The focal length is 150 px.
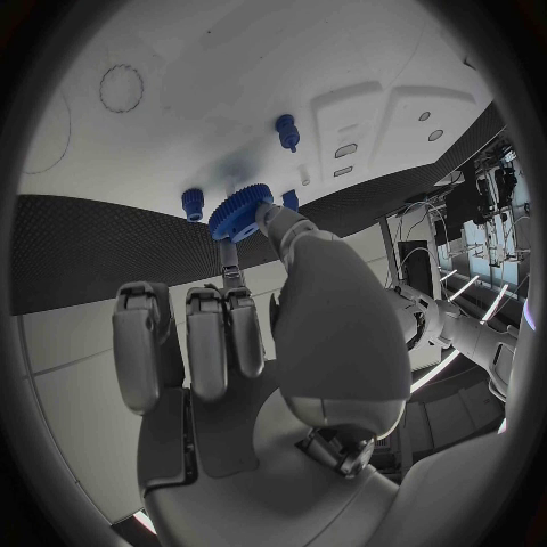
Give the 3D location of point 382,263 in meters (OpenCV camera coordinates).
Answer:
(1.002, -0.067, 1.144)

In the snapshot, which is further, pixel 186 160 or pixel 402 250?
pixel 402 250

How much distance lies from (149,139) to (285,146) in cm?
9.2

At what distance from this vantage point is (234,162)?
11.7 centimetres

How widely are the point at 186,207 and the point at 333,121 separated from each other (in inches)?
5.51

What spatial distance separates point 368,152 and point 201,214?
18.7cm

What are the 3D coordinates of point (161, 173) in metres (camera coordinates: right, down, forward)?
(-0.085, -0.063, 0.094)

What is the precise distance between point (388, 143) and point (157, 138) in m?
0.21

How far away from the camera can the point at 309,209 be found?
294mm

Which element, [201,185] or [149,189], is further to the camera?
[201,185]

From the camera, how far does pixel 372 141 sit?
11.2 cm

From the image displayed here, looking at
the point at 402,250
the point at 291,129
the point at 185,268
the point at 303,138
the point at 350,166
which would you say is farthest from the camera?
the point at 402,250

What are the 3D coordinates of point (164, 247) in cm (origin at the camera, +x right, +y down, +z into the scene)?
(-19.3, -3.8, 24.3)

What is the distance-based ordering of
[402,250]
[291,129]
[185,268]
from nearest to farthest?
[291,129] < [185,268] < [402,250]

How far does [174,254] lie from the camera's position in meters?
0.30

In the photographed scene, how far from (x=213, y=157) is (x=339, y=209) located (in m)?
0.34

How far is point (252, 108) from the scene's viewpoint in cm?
7.5

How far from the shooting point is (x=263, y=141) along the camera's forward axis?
0.345 ft

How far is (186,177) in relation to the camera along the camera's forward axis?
111 mm

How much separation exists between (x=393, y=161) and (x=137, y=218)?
0.33 meters

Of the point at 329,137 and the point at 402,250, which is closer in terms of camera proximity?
the point at 329,137

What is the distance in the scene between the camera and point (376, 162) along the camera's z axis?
0.489 ft

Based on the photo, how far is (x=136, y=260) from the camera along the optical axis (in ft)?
0.78
